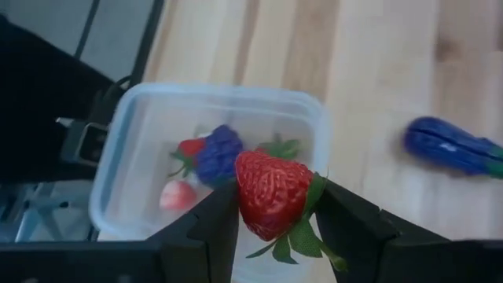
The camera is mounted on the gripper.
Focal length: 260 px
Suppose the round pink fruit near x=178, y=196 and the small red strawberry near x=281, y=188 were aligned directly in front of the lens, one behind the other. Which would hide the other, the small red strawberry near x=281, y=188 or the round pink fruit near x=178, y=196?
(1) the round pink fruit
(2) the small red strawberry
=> (2)
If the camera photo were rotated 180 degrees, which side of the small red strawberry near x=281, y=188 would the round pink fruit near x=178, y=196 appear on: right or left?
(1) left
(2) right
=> (2)
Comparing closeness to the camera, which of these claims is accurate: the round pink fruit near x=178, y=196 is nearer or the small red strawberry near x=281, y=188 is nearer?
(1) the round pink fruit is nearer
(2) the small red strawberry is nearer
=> (2)
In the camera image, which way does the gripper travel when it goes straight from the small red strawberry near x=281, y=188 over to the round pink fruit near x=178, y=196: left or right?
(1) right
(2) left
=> (2)
